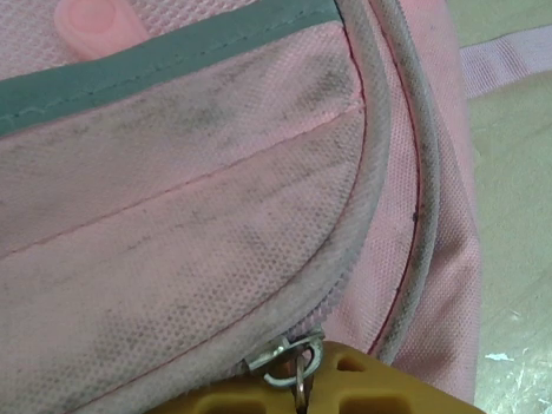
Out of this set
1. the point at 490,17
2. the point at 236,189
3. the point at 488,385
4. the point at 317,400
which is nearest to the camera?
the point at 317,400

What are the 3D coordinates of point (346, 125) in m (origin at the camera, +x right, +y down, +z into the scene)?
(0.014, -0.016, 0.092)

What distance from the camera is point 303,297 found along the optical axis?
80 millimetres

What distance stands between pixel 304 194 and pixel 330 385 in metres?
0.03

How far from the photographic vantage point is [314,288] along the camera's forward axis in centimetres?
8.1

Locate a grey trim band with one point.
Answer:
[161, 56]

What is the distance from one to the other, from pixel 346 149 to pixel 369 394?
4.5cm

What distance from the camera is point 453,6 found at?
22.4 cm

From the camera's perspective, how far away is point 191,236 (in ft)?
0.28

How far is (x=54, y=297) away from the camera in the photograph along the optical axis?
8.2 centimetres

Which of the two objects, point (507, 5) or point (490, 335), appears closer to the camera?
point (490, 335)

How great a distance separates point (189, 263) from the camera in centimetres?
8.1

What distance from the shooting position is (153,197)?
0.297 feet

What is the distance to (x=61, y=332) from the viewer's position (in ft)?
0.26

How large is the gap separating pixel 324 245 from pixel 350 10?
5.0 centimetres

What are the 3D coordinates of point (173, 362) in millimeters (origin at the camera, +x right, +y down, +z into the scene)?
(-16, 25, 76)

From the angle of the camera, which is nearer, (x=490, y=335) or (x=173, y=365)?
(x=173, y=365)

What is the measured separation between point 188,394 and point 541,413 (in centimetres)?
16.2
